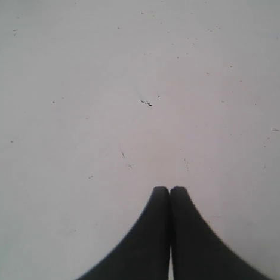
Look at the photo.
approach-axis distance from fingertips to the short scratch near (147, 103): 207 mm.
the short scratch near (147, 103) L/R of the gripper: Left.
